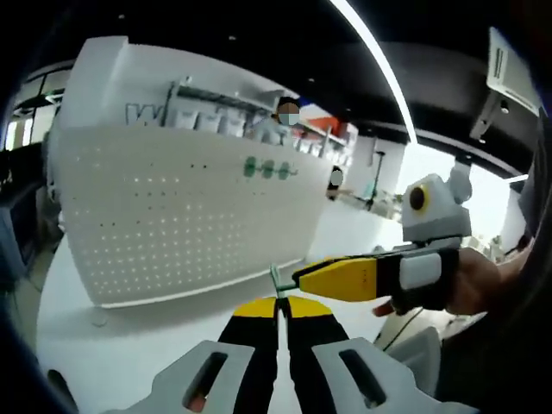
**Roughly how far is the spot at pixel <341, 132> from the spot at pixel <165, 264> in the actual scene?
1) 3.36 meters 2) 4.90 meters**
2)

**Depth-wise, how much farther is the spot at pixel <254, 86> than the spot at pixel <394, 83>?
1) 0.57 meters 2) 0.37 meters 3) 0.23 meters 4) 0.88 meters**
4)

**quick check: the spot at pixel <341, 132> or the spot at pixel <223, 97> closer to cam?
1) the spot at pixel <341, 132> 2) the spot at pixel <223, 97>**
2)

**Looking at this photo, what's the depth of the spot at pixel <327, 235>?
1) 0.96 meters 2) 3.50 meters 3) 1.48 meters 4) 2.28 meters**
1)

